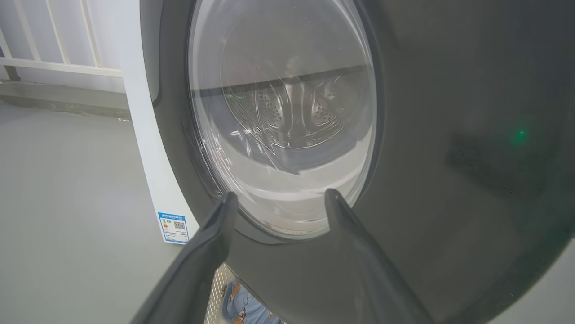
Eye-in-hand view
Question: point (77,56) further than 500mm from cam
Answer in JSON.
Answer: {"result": true}

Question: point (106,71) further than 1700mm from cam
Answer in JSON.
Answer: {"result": false}

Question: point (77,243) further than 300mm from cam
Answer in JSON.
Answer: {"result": true}

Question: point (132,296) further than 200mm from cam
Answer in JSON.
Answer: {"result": true}

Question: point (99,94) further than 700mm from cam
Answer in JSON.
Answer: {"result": true}

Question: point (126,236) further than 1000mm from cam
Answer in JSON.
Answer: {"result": false}

